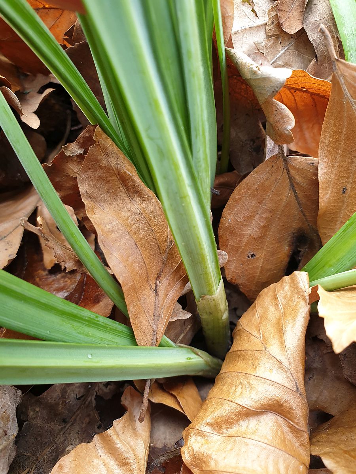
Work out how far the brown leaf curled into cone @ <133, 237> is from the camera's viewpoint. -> 148 mm
